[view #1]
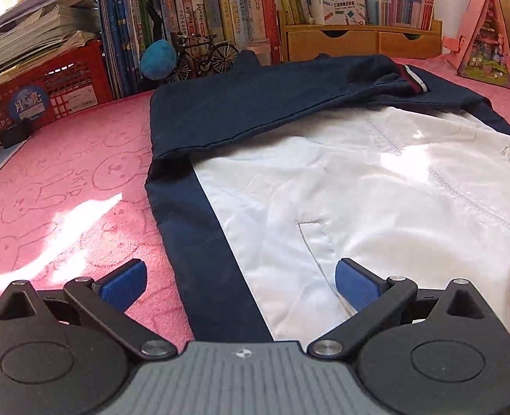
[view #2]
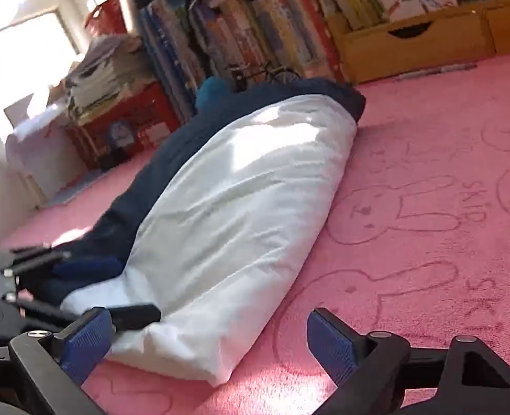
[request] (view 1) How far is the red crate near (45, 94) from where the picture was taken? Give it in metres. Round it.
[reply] 0.43 metres
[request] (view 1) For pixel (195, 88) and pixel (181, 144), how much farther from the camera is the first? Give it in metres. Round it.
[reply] 0.12 metres
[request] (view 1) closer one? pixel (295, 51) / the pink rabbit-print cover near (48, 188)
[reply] the pink rabbit-print cover near (48, 188)
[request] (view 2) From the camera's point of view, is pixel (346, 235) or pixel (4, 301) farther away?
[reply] pixel (346, 235)
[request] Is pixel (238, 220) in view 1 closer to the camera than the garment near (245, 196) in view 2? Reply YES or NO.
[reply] YES
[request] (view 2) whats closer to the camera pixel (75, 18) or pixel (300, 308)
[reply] pixel (300, 308)
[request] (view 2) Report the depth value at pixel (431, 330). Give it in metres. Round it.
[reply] 0.17 metres
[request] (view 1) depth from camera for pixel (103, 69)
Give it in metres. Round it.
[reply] 0.45 metres
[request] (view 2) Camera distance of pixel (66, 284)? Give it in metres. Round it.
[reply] 0.29 metres
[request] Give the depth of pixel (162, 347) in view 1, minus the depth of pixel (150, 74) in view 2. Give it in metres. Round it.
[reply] -0.71 metres
